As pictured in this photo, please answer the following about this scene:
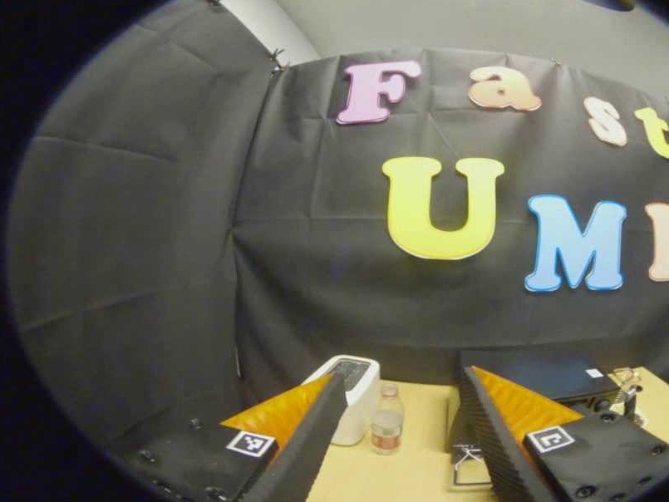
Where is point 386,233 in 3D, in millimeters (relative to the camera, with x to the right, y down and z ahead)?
(149, -60, 760)

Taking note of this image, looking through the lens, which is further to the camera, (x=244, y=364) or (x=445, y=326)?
(x=244, y=364)

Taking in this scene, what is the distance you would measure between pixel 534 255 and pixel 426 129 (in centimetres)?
56.4

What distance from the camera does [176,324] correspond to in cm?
62.2

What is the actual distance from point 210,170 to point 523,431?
0.895m

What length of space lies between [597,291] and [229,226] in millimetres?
1213

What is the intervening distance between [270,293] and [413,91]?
0.941 m

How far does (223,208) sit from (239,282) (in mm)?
293

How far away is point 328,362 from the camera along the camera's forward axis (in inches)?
24.77

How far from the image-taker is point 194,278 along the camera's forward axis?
69.4 cm

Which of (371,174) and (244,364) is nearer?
(371,174)

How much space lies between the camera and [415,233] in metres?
0.724

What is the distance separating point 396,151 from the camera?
0.768 m

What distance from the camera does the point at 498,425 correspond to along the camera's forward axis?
0.220 ft

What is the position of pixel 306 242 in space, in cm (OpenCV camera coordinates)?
(-9.1, -3.1, 83.9)

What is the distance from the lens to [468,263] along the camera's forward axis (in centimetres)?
67.7

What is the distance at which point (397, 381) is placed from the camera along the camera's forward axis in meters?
0.763

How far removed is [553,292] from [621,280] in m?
0.273

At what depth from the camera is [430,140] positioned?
73.0 cm

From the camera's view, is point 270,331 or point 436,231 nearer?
point 436,231

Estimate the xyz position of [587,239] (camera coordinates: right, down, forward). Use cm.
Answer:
(73.0, -4.6, 51.7)
